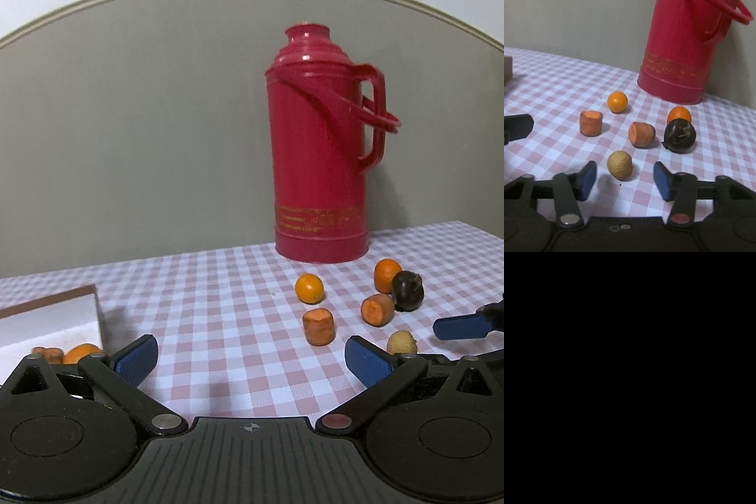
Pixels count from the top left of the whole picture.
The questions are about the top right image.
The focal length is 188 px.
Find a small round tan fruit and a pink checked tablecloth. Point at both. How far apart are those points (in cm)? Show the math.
Small round tan fruit: at (620, 164), depth: about 17.1 cm
Pink checked tablecloth: at (743, 151), depth: about 26.0 cm
Offset in the image plane: about 19.7 cm
Depth offset = 26.0 - 17.1 = 8.9 cm
Straight-line distance = sqrt(offset in the image plane^2 + depth offset^2) = sqrt(19.7^2 + 8.9^2) = 21.6 cm
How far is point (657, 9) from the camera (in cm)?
32.0
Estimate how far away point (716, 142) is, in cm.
26.9
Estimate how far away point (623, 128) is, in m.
0.258
